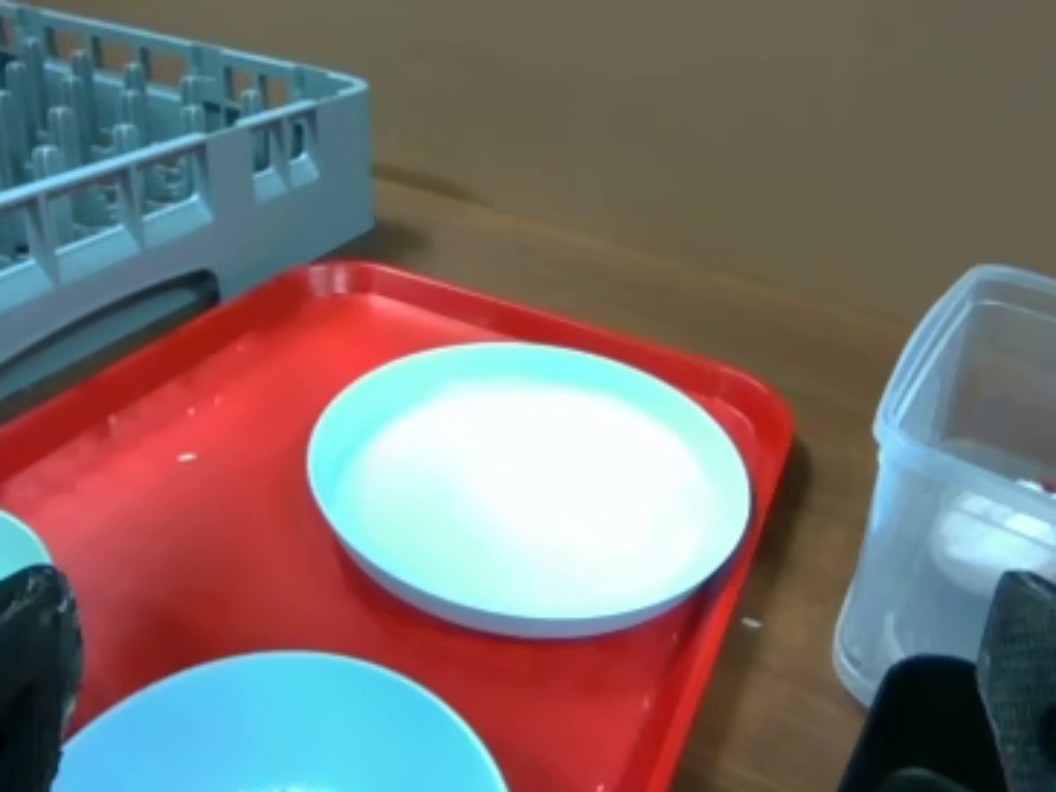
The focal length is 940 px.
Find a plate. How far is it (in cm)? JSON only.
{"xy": [529, 485], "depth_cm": 40.8}
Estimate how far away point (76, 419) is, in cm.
41.5
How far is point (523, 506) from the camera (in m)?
0.40
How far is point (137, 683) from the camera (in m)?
0.30
